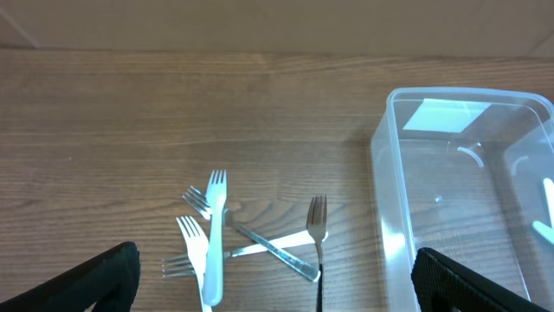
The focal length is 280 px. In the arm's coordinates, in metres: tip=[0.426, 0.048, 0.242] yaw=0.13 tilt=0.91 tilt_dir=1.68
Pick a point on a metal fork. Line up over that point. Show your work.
Metal fork: at (316, 224)
Spot straight below the gripper: (270, 281)
Error right in the picture ≈ 0.056 m
Error up in the picture ≈ 0.066 m
Picture right, in the arm's axes = (cos(yaw), sin(yaw)) = (cos(0.13), sin(0.13)) = (0.992, 0.130)
Picture up, in the arm's axes = (-sin(yaw), cos(yaw)) = (-0.130, 0.992)
Move = error right × picture right + error up × picture up = 0.056 × (0.992, 0.130) + 0.066 × (-0.130, 0.992) = (0.047, 0.073) m
New position = tip + move = (0.426, 0.048) + (0.047, 0.073) = (0.473, 0.121) m
Distance to move = √(0.047² + 0.073²) = 0.087 m
Lined up already (within 0.02 m)? 0.087 ≥ 0.02, so no
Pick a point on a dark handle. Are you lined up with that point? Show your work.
Dark handle: at (320, 282)
Spot straight below the gripper: (270, 281)
Error right in the picture ≈ 0.057 m
Error up in the picture ≈ -0.001 m
Picture right, in the arm's axes = (cos(yaw), sin(yaw)) = (cos(0.13), sin(0.13)) = (0.992, 0.130)
Picture up, in the arm's axes = (-sin(yaw), cos(yaw)) = (-0.130, 0.992)
Move = error right × picture right + error up × picture up = 0.057 × (0.992, 0.130) + (-0.001) × (-0.130, 0.992) = (0.057, 0.006) m
New position = tip + move = (0.426, 0.048) + (0.057, 0.006) = (0.483, 0.054) m
Distance to move = √(0.057² + 0.006²) = 0.057 m
Lined up (within 0.02 m)? 0.057 ≥ 0.02, so no
